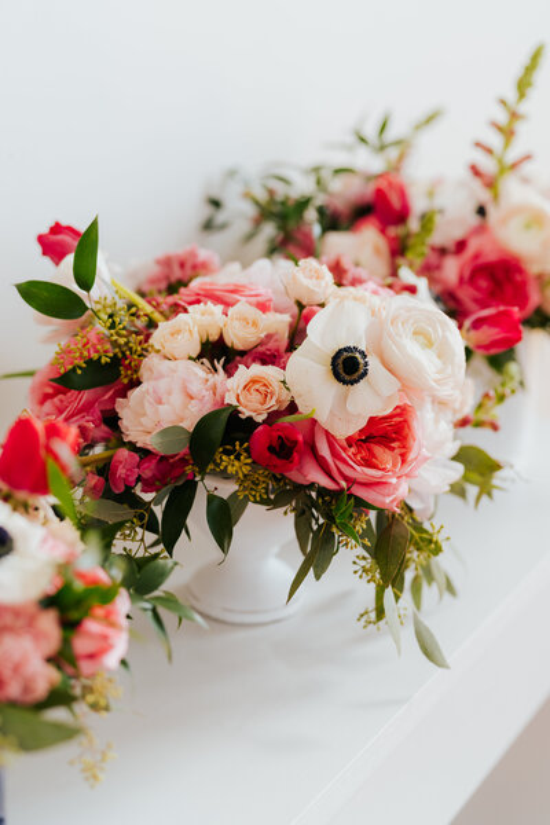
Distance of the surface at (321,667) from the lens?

85.0 centimeters.

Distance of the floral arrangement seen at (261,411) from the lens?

73.2 centimeters.

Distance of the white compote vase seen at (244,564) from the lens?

87.5 centimeters.

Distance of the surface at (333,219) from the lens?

114.5 centimeters.

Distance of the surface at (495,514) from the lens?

110.1 centimeters.

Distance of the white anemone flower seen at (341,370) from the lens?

72.4 centimeters.

